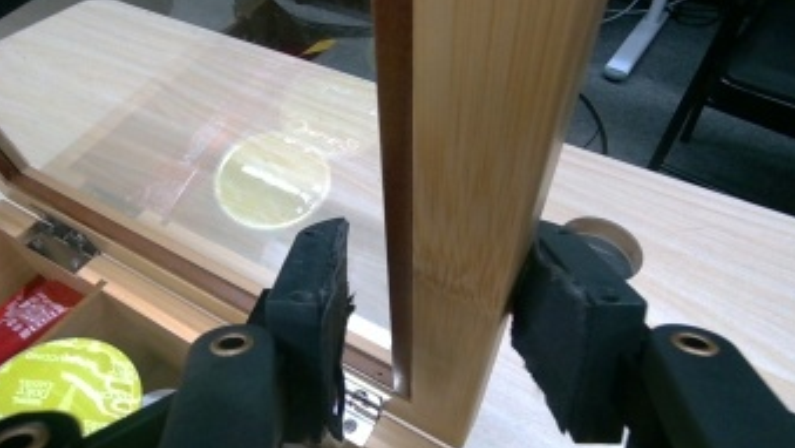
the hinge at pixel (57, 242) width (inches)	0.6
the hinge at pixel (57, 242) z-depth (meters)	0.215
